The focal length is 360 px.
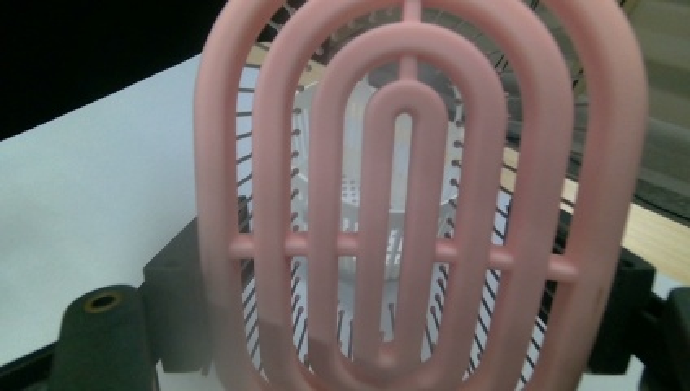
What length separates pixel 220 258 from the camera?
0.228 feet

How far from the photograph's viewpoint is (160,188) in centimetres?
35.6

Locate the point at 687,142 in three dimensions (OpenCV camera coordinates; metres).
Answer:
(1.121, -0.171, 1.149)

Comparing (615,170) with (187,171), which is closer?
(615,170)

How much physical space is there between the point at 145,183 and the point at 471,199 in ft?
1.22

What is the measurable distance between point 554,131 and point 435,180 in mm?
21

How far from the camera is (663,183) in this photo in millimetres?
1245

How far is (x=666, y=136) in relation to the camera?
1.18 meters

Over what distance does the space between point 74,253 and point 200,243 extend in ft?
1.03

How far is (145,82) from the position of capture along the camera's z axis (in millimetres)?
485

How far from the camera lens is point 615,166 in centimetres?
6.0

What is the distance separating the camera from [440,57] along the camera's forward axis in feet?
0.20

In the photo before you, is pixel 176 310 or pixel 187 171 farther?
pixel 187 171

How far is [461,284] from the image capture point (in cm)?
6.7

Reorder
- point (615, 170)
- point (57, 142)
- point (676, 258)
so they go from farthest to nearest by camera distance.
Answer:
1. point (57, 142)
2. point (676, 258)
3. point (615, 170)

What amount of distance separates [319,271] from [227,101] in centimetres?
3.6

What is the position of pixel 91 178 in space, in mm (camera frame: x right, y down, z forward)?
(-261, -17, 363)
